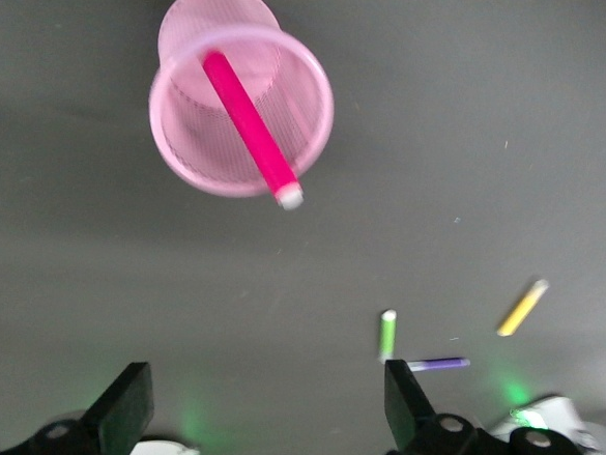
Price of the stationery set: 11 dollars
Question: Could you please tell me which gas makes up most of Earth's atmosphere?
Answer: Nitrogen.

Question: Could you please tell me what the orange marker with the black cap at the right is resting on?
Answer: Its end is white, not black.

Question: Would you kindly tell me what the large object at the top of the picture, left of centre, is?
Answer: It is a pink mesh cup, like a pen holder.

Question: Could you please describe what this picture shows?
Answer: A robot gripper's dark fingers are at the bottom edge of a view of a grey surface with a pink mesh cup and several colourful markers.

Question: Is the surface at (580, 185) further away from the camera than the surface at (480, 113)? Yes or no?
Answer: Yes.

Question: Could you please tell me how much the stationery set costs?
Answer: The stationery set costs 11 dollars.

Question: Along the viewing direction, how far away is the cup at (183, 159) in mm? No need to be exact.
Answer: 213

